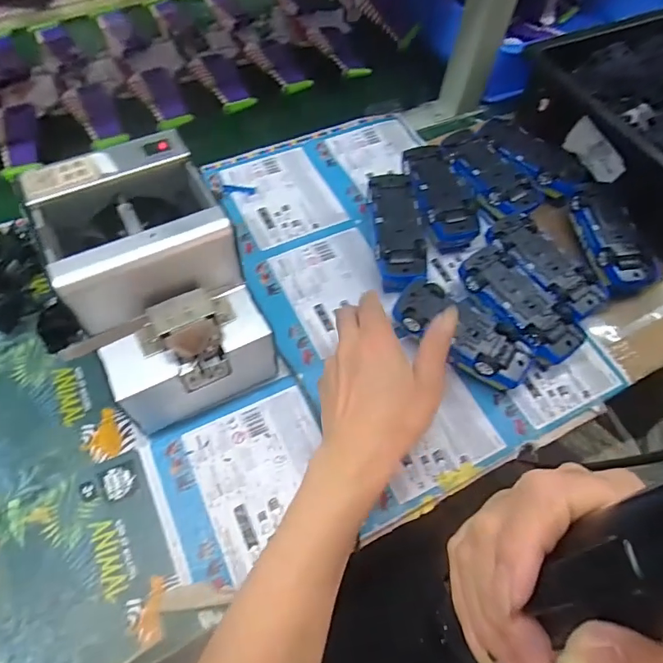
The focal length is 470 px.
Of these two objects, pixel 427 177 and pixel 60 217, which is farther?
pixel 427 177

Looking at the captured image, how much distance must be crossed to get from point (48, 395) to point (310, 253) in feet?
0.929

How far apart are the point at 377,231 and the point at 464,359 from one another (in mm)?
160

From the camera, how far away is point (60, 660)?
322 mm

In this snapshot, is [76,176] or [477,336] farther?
[477,336]

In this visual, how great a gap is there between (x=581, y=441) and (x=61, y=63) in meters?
0.857

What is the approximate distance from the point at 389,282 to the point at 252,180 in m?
0.226

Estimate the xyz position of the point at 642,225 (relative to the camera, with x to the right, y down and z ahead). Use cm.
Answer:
(35.5, -12.1, 53.6)

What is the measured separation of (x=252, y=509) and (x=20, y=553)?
17.3 centimetres

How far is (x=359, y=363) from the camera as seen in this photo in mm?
336

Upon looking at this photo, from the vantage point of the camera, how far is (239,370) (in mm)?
424

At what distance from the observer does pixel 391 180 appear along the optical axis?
51.2 centimetres

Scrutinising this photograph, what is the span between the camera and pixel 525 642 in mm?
170

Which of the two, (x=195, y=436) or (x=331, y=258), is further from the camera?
(x=331, y=258)

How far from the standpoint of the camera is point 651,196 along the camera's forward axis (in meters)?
0.511

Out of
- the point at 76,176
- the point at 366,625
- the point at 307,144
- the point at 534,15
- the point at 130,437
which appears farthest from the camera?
the point at 534,15

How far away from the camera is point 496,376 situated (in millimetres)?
415

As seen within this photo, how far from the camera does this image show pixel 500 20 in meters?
0.548

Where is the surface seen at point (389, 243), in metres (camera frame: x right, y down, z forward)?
(0.058, -0.089, 0.476)

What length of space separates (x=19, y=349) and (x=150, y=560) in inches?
9.20

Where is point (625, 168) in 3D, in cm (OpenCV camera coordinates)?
(33.6, -18.6, 53.8)

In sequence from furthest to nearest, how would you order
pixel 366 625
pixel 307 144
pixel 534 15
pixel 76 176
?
pixel 534 15 > pixel 307 144 > pixel 366 625 > pixel 76 176

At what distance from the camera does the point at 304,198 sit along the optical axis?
21.78 inches
